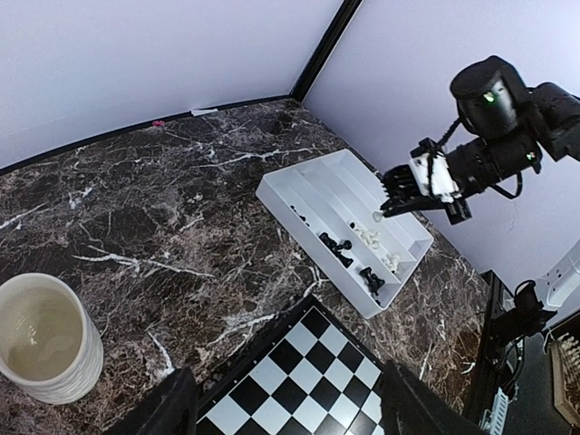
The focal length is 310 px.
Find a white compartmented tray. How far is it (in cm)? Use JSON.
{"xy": [331, 189], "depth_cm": 57.7}
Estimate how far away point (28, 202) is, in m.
0.301
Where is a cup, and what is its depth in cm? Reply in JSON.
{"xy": [51, 344], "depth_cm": 22.3}
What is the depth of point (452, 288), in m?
0.564
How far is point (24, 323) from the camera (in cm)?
20.0
